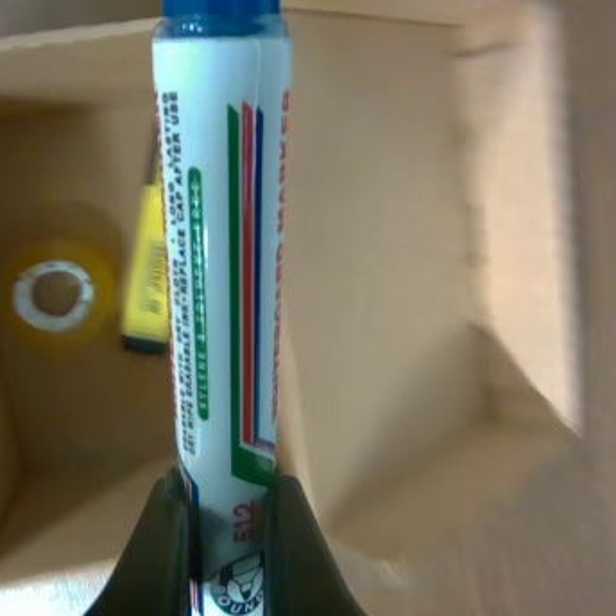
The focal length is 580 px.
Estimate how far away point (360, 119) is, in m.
0.231
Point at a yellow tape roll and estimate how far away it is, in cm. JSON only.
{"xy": [59, 283], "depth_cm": 29.2}
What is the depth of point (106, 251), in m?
0.298
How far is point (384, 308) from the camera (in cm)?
24.5
